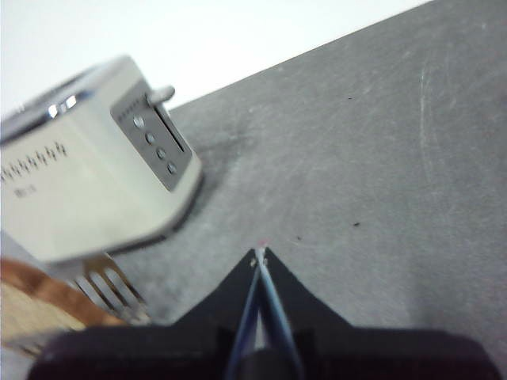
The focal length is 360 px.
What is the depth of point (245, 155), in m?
0.495
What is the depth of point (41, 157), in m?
0.349
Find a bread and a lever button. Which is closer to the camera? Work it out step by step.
Bread: at (31, 305), depth ≈ 25.6 cm
Lever button: at (164, 93), depth ≈ 39.3 cm
Comparison: 25.6 < 39.3
Answer: bread
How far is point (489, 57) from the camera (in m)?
0.407
